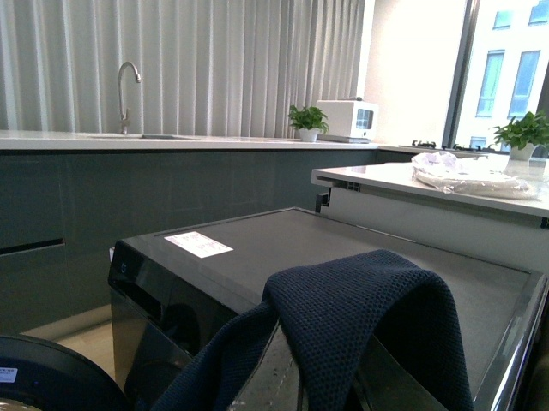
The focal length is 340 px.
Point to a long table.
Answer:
(215,139)

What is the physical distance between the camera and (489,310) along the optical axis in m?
0.489

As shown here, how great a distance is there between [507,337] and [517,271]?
28.8cm

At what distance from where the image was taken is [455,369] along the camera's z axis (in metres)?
0.087

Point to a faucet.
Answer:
(124, 123)

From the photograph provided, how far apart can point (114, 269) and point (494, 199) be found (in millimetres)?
783

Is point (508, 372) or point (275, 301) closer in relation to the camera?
point (275, 301)

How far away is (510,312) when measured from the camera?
0.485 meters

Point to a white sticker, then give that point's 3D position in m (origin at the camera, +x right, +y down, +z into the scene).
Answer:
(198, 245), at (-0.146, 0.069, 0.655)

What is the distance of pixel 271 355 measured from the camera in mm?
66

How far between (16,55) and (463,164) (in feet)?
7.056

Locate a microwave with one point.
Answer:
(347, 120)

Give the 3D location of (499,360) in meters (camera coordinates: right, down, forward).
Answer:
(0.249, 0.168, 0.375)

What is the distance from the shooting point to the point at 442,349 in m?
0.089

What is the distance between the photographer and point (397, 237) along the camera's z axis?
0.815 m

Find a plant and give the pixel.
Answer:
(308,118)

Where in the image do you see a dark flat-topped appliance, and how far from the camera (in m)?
[343, 241], 0.756 m

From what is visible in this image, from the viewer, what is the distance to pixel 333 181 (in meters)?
1.001

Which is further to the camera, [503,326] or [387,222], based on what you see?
[387,222]

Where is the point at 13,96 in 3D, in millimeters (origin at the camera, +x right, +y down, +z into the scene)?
(-1370, -593, 1770)

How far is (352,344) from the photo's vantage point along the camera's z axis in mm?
66

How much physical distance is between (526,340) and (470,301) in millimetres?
87

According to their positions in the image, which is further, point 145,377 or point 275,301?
point 145,377
